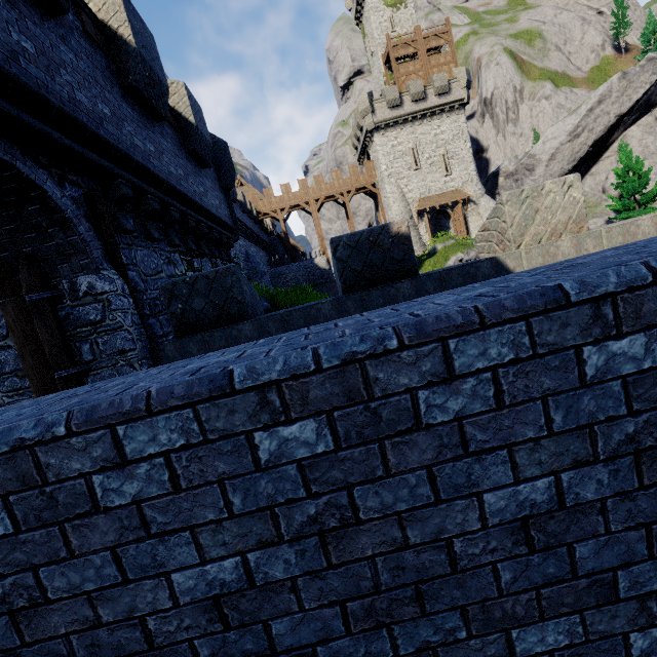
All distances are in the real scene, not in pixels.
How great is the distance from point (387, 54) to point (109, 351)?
4308cm

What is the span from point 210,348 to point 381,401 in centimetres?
453

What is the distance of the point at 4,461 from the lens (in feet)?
4.78

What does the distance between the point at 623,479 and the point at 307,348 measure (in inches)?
62.8

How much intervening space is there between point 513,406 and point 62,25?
7645 millimetres

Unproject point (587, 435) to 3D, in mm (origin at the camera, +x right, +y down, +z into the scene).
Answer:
(1185, 490, 1502)

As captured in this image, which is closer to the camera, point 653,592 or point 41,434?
point 41,434

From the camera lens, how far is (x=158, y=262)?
702 centimetres

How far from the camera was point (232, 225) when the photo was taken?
12.6m

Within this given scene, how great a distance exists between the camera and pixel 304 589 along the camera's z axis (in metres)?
1.57

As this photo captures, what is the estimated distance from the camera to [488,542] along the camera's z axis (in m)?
1.56

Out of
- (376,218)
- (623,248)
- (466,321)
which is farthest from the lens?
(376,218)

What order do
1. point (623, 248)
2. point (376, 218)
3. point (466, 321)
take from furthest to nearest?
point (376, 218) → point (623, 248) → point (466, 321)

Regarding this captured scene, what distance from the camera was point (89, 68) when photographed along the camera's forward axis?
5.36 metres

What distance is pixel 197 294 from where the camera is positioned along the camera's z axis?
5.59 meters

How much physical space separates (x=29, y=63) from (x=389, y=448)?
5.99m

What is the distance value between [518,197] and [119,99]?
7413mm

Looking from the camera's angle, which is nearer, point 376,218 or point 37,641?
point 37,641

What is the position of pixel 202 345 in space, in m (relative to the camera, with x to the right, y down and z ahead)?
(-2.08, 0.28, 5.43)

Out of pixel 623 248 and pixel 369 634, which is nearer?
pixel 369 634

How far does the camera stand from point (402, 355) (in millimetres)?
1437

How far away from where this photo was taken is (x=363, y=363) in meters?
1.44

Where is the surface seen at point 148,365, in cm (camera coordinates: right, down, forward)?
(-291, 61, 530)
